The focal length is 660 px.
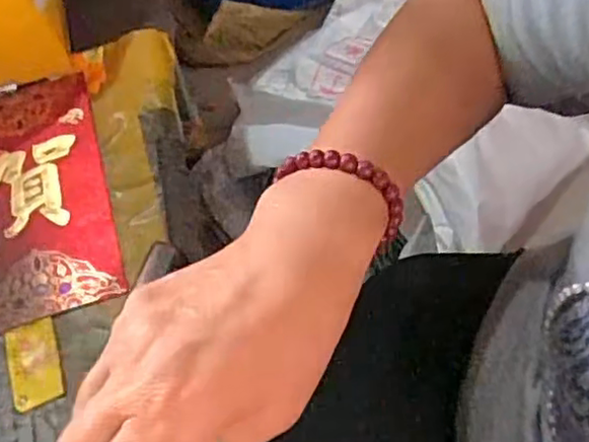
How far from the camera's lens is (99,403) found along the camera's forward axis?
0.826ft

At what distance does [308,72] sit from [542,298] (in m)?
0.734

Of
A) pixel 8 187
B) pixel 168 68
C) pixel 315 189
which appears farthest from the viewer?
pixel 168 68

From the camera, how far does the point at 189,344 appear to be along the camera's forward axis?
24.6 centimetres

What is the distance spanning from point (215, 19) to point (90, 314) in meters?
0.908

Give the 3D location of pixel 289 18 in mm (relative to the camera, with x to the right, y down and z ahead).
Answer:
(-9, -373, 1215)

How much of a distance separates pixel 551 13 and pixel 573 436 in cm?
20.3

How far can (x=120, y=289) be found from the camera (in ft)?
1.150

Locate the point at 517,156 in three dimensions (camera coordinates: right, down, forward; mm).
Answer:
(300, -86, 876)

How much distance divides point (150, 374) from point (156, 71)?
24.5 centimetres

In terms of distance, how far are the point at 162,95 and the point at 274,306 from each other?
0.701 ft

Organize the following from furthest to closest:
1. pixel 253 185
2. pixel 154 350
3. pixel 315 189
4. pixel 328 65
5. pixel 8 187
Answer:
pixel 328 65
pixel 253 185
pixel 8 187
pixel 315 189
pixel 154 350

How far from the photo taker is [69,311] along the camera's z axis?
0.345 metres

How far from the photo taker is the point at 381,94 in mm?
338

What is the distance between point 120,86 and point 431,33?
20.2cm

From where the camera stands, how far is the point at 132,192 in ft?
1.243

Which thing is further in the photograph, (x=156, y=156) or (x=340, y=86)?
(x=340, y=86)

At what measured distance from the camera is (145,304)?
271 mm

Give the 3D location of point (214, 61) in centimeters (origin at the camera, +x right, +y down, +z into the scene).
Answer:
(-14.7, -29.3, 120.8)

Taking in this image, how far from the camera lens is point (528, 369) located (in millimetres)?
395

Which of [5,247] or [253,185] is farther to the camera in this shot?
[253,185]

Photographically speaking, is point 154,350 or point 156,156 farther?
point 156,156

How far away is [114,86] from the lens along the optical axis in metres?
0.423
